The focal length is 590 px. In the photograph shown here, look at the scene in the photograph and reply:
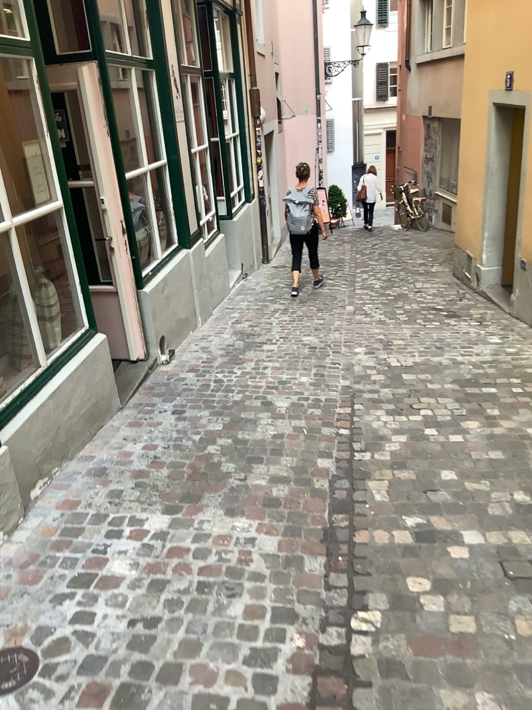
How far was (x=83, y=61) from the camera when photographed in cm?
359

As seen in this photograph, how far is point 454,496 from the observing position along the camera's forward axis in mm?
2676

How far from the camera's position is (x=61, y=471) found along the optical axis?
293 cm

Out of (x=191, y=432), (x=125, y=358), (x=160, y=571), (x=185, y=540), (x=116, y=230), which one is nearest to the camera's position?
(x=160, y=571)

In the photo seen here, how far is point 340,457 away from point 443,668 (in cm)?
137

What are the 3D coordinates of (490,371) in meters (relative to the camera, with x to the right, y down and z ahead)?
(1.63, 0.18, 4.26)

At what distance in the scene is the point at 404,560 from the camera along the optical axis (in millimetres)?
2268

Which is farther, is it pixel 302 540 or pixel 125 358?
pixel 125 358

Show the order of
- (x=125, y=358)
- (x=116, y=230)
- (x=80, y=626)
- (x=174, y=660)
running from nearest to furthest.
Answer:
(x=174, y=660), (x=80, y=626), (x=116, y=230), (x=125, y=358)

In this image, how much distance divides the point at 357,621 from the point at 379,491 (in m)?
0.85

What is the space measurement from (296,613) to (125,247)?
3.03 metres

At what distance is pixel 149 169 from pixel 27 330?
2.12 metres

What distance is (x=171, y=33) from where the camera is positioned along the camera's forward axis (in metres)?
4.91

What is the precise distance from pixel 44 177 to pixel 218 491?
1825 millimetres

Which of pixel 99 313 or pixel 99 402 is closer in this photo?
pixel 99 402

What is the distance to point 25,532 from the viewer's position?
2438 millimetres

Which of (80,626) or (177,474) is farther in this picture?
(177,474)

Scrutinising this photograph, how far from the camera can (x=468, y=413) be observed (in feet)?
11.7

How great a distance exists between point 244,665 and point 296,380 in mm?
2510

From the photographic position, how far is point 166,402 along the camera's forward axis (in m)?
3.84

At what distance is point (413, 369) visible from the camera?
4359 mm

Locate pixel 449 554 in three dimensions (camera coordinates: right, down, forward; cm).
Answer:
(71, 80, 228)

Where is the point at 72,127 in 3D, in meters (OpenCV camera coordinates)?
(-1.14, -1.30, 3.49)
